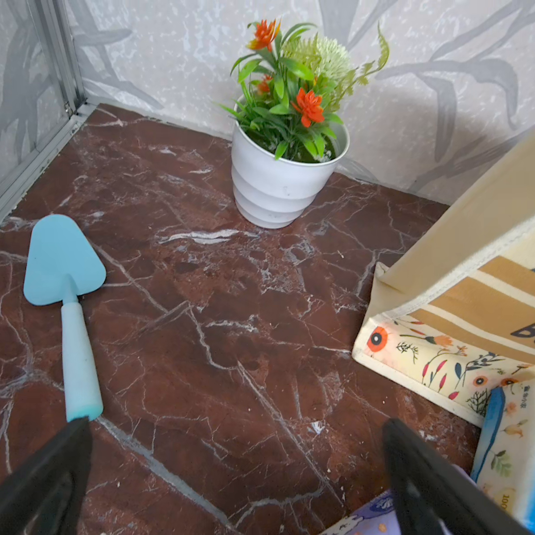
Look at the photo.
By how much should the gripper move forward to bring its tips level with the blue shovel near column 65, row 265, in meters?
0.210 m
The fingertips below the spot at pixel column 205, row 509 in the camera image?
no
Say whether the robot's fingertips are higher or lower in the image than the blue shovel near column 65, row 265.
lower
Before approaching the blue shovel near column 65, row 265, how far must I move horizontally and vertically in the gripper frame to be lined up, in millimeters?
left 176 mm / down 49 mm
